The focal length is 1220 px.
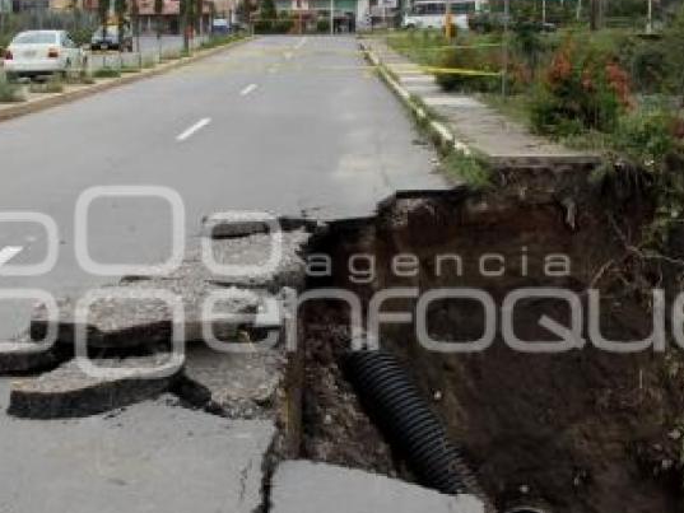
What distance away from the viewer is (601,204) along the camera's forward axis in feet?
36.6

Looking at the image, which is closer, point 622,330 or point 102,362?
point 102,362

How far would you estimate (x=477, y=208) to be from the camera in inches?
426

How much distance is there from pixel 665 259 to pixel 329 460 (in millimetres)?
5635

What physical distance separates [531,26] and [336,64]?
17.6 m

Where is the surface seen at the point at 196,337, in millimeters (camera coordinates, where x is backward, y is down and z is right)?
(-5995, 402, -716)

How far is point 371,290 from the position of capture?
32.3ft

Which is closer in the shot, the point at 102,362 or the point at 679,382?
the point at 102,362

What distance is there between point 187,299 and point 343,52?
47.8m

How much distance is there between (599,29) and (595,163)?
23688 millimetres

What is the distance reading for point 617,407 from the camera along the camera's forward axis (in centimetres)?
1014

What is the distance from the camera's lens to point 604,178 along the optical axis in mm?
11103

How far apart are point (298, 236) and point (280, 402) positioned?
3.54 meters

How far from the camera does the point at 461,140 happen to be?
13.3m

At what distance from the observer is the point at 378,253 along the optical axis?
10.1m

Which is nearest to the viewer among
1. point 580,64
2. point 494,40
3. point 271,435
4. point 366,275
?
point 271,435

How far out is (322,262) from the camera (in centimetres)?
964

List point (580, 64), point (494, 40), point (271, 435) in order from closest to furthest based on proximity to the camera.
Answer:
1. point (271, 435)
2. point (580, 64)
3. point (494, 40)

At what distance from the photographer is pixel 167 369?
5.66m

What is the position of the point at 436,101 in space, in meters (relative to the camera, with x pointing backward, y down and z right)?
(-20.70, -2.63, 1.60)

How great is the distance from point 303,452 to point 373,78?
90.0ft

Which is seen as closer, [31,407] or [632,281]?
[31,407]

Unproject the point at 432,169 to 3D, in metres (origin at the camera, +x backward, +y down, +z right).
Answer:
(-12.36, -0.88, 0.92)
